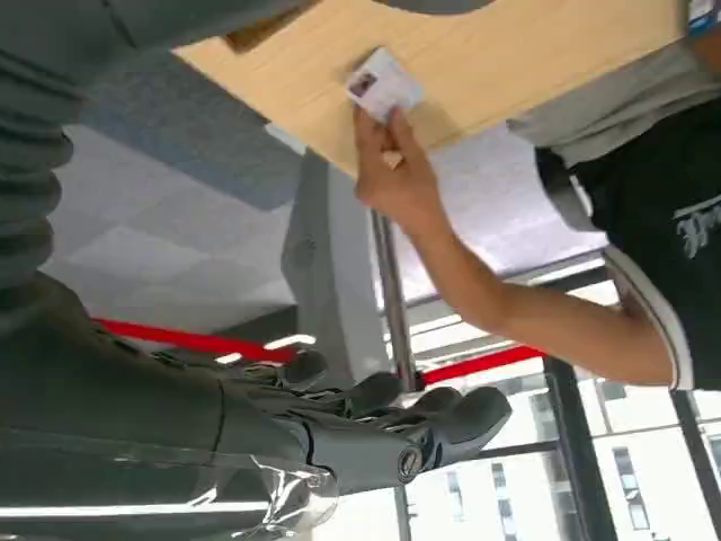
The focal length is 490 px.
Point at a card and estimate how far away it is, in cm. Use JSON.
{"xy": [384, 89], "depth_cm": 48.8}
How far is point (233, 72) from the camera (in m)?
0.458
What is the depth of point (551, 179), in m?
0.926
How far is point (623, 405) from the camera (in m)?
3.829
